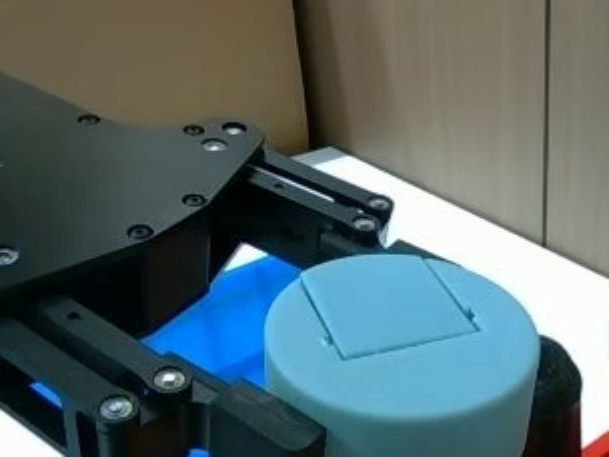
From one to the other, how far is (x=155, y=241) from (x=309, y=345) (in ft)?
0.16

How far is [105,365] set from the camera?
0.14m

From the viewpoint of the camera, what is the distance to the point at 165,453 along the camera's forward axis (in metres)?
0.13

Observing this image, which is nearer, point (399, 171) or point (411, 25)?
point (411, 25)

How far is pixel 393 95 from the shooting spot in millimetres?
842

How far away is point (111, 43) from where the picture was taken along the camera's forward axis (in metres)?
0.86

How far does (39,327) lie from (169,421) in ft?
0.10

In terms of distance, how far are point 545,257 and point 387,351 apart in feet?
1.91

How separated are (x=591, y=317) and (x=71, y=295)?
1.647 ft

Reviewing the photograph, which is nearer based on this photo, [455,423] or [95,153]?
[455,423]

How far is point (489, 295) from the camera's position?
0.446ft

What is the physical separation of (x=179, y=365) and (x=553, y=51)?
0.55 m

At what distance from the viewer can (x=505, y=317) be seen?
5.15 inches

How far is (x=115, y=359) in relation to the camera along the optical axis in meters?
0.13

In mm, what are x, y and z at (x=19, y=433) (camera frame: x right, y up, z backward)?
(-188, -136, -530)

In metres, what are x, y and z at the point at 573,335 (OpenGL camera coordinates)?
(0.197, -0.079, -0.559)

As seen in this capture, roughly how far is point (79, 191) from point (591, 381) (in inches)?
16.97

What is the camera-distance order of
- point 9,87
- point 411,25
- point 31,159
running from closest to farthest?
point 31,159
point 9,87
point 411,25

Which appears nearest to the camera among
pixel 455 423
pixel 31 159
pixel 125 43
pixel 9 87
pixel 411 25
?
pixel 455 423

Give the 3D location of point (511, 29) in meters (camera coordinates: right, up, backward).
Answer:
(0.172, 0.165, -0.650)

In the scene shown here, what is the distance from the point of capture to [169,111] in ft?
3.00

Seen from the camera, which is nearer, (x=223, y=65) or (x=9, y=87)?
(x=9, y=87)

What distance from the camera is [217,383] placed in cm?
13.2
